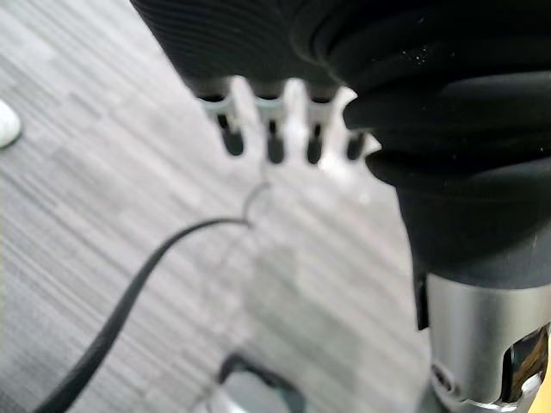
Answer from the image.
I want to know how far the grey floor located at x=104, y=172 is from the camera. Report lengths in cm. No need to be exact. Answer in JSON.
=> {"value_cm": 54}
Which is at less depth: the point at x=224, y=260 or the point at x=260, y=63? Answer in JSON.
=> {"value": "point at x=260, y=63"}
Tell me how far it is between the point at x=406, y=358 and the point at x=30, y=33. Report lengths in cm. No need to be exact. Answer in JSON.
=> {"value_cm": 113}
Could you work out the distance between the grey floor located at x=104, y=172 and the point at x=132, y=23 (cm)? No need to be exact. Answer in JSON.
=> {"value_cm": 40}
